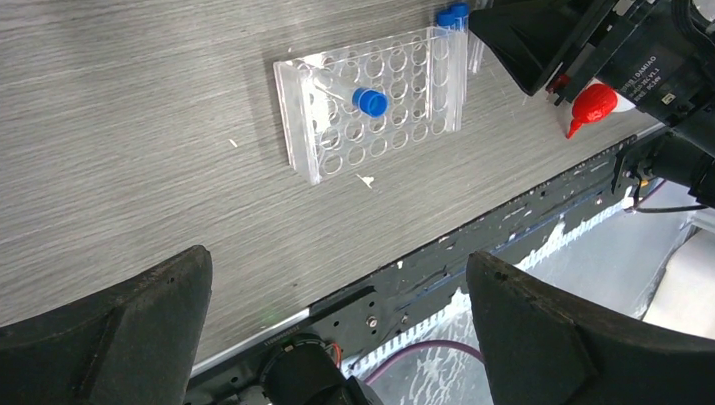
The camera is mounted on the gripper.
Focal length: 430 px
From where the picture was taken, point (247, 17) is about 9.9 inches away.
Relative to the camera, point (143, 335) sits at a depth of 3.8 inches.
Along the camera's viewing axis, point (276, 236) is 13.0 inches out.
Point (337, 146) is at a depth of 11.2 inches.
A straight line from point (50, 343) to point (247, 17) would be 8.9 inches long.
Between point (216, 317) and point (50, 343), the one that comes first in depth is point (50, 343).
